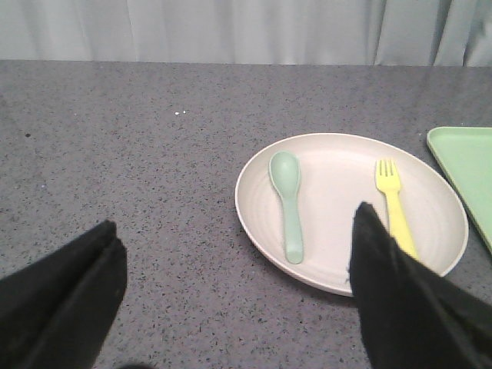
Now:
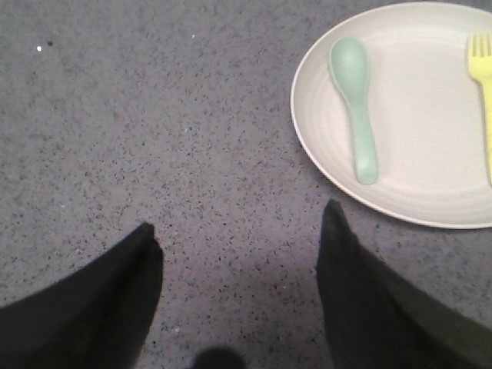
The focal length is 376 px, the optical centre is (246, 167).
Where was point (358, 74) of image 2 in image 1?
[291, 178]
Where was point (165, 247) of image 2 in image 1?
hidden
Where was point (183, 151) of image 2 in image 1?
[134, 229]
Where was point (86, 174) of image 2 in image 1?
[35, 243]
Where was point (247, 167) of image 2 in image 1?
[192, 246]
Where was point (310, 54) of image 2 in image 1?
[253, 159]
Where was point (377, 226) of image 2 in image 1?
[302, 300]
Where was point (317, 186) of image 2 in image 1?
[253, 265]
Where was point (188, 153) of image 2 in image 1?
[139, 231]
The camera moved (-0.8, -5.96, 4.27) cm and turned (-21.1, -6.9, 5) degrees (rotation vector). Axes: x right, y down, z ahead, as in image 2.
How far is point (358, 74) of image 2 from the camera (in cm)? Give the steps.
Match in image 1: (291, 178)
Lens distortion: small
Without the rotation = (291, 178) rotated by (21.1, 6.9, -5) degrees = (337, 26)
Shift in y = 26 - 74 = -48 px
Pixels from centre = 26 - 167 = -141 px
Depth = (focal length * move down - pixels from centre * move ahead) / shift = (376 * (-5.96) - (-141) * 4.27) / (-48) = (-2240.96 - (-602.07)) / (-48) = -1638.89 / (-48) = 34.1 cm
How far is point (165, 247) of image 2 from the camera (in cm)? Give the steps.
Match in image 1: hidden, so can't triangulate
Depth by eye ≈ 30.7 cm
